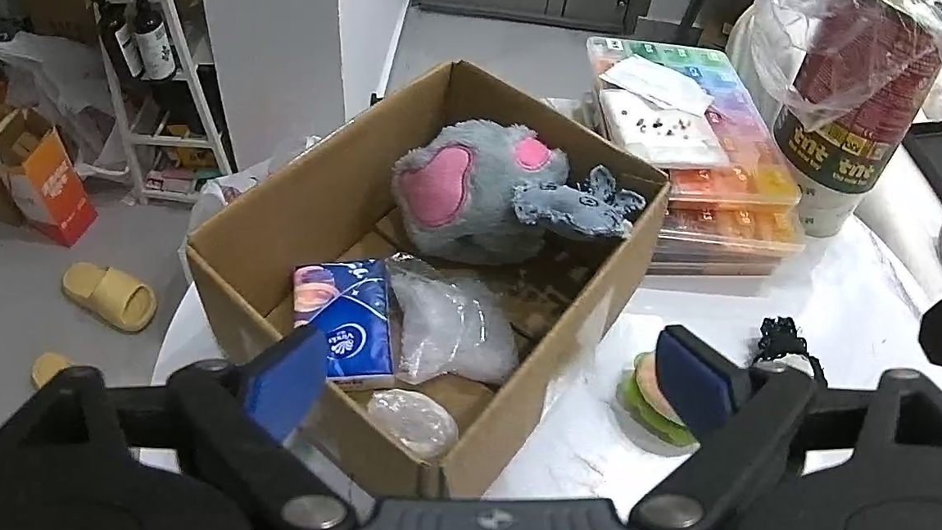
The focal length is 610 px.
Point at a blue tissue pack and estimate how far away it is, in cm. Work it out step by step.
Position in the image: (345, 323)
Opposite edges: (297, 324), (390, 316)
Size in the image = √((390 - 297)² + (324 - 316)²) = 93 px
Physical size ≈ 5.0 cm
Depth = focal length × physical size / size in the image = 610 × 5.0 / 93 = 32.8 cm
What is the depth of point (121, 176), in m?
1.169
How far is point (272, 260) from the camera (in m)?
0.311
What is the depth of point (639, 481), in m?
0.296
